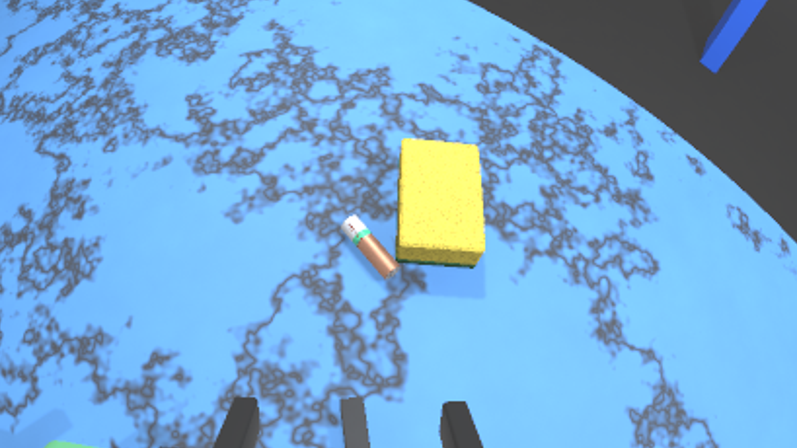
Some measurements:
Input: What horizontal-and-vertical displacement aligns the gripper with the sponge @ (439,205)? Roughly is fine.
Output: In the plane at right angles to the fingers, the tool must move to align with the sponge @ (439,205) by 6 centimetres right and 4 centimetres up.
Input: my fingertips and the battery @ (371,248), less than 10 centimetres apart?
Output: Nope.
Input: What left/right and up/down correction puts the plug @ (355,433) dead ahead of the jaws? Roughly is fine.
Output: Pointing the fingers straight at the plug @ (355,433) calls for a shift of 0 centimetres right and 9 centimetres down.
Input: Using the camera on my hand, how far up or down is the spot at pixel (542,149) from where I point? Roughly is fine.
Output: The up/down move of the end effector in its own frame that lines it up with the spot at pixel (542,149) is 8 centimetres up.
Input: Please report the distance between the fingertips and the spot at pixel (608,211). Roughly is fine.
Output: From the end effector fingertips to the spot at pixel (608,211) it is 31 centimetres.
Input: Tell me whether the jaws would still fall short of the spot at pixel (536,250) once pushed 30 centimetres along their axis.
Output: Nope.
